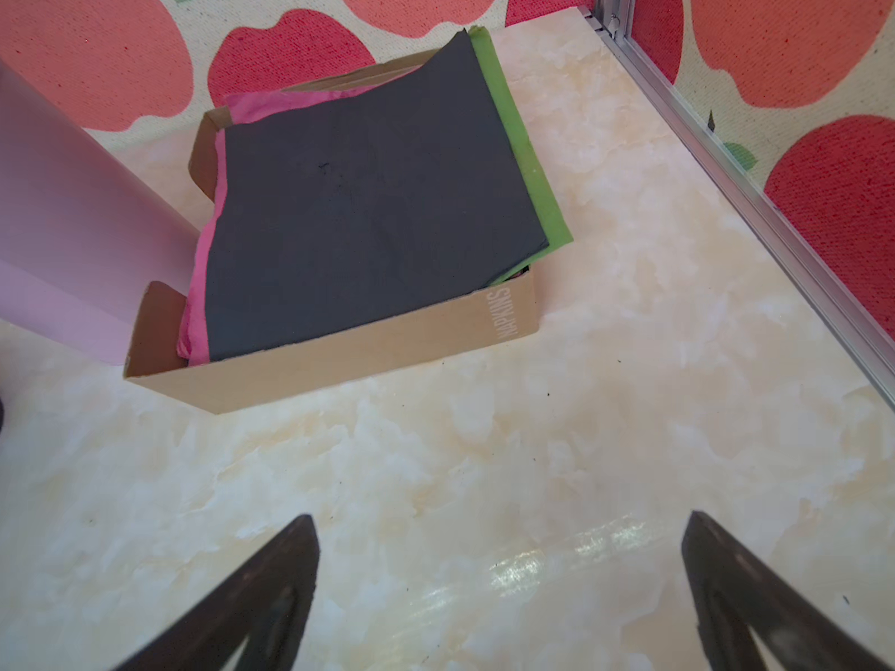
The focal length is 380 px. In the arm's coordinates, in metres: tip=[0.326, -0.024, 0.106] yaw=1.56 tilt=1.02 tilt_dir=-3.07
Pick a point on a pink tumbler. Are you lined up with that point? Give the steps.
Pink tumbler: at (70, 234)
Going straight down, the gripper lands at: (523, 553)
Offset right in the image ≈ -0.227 m
Offset up in the image ≈ 0.131 m
Image right, in the arm's axes = (cos(yaw), sin(yaw)) = (cos(1.56), sin(1.56)) = (0.011, 1.000)
Image up, in the arm's axes = (-sin(yaw), cos(yaw)) = (-1.000, 0.011)
Move = offset right * image right + offset up * image up = -0.227 * (0.011, 1.000) + 0.131 * (-1.000, 0.011) = (-0.133, -0.226) m
Goal = tip + move = (0.326, -0.024) + (-0.133, -0.226) = (0.193, -0.250) m
Distance to move = sqrt((-0.133)^2 + (-0.226)^2) = 0.262 m
Lined up (within 0.02 m)? 0.262 >= 0.02, so no
